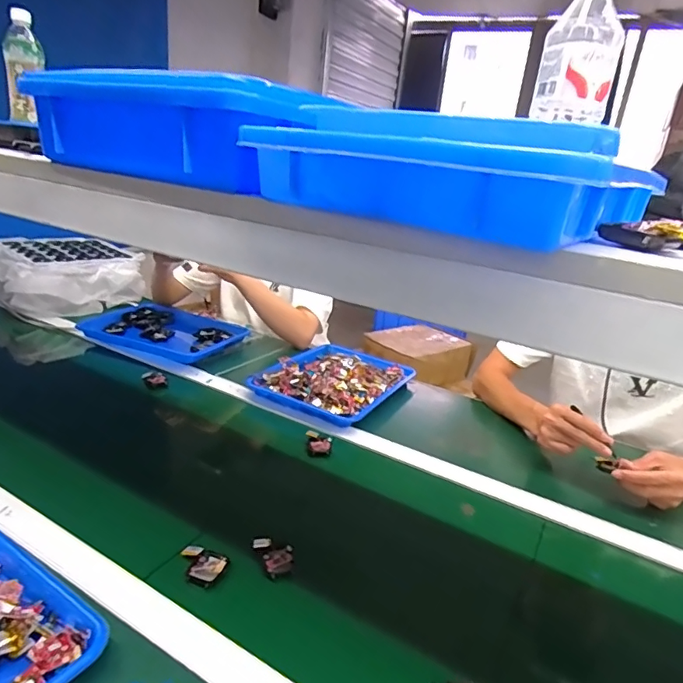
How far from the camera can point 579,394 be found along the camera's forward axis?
1005 millimetres

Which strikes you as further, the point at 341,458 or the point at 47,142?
the point at 341,458

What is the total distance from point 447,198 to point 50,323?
1.27m

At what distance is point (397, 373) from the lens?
41.51 inches

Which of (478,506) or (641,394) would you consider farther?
(641,394)

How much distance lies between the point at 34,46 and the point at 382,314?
211.1 centimetres

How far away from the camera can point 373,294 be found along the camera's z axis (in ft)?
1.01

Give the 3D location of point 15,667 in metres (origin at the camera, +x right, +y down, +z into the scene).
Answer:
(-0.280, 0.280, 0.426)

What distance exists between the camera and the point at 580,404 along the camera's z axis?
3.309 feet

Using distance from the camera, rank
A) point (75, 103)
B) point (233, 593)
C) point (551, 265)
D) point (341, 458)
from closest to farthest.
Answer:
point (551, 265) < point (75, 103) < point (233, 593) < point (341, 458)

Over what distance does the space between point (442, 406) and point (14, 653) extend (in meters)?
0.76

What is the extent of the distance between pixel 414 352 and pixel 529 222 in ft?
7.51

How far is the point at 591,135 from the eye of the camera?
23.6 cm

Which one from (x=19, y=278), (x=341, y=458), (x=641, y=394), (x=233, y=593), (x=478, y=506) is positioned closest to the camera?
(x=233, y=593)

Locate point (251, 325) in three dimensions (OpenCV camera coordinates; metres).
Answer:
(-0.238, -0.042, 1.321)

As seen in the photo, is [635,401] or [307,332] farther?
[307,332]

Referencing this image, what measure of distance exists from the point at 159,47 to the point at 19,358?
5.244ft

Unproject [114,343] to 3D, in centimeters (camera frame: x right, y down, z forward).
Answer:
(-49.3, 0.4, 108.3)

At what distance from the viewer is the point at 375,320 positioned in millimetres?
2832

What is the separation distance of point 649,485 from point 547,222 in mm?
645

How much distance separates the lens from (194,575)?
53.6 cm

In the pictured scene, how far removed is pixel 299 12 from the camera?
2464 mm

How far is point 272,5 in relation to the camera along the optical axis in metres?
2.45
